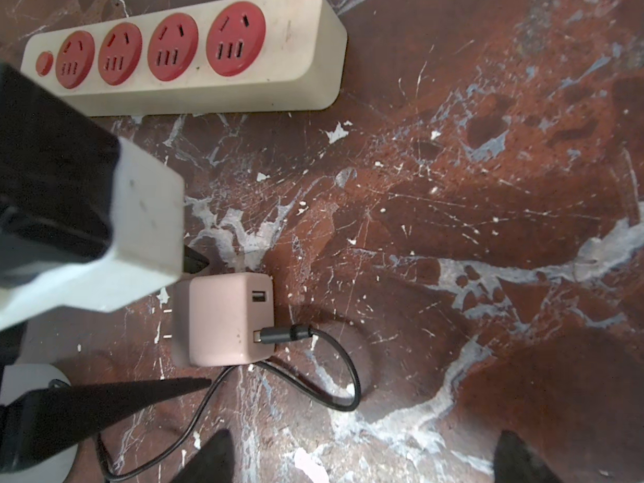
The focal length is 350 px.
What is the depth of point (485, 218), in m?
0.154
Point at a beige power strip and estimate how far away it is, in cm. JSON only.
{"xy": [197, 45], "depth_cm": 19.2}
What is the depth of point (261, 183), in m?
0.201
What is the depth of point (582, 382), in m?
0.134
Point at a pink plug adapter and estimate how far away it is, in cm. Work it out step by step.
Position in the image: (225, 308)
Opposite edges: (174, 320), (273, 318)
Apparent span = √((273 - 174)² + (320 - 318)²) = 99 px
Actual span ≈ 4.9 cm
Distance = focal length · actual span / apparent span = 350 · 4.9 / 99 = 17.3 cm
